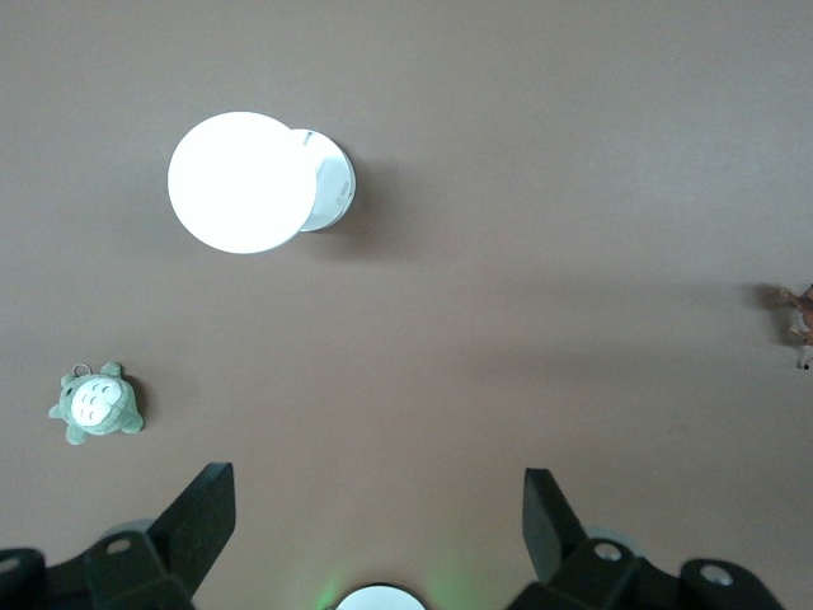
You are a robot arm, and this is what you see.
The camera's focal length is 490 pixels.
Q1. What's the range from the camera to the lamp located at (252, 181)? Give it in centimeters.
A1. It's about 39.5 centimeters away.

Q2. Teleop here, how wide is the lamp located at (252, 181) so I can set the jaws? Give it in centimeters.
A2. 11.1 centimeters, roughly.

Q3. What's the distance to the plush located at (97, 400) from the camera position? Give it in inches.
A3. 24.4 inches from the camera.

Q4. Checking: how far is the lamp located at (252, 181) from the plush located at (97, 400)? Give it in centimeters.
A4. 41.3 centimeters or so.

